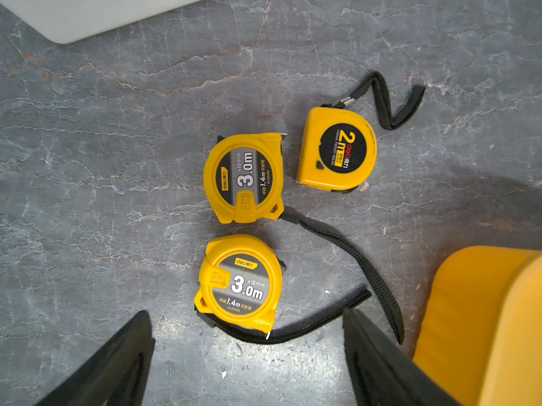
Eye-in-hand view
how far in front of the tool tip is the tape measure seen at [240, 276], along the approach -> 5.6 centimeters or so.
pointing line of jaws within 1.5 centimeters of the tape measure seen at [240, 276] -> no
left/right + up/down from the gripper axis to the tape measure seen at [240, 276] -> It's 0.3 centimeters left and 3.0 centimeters down.
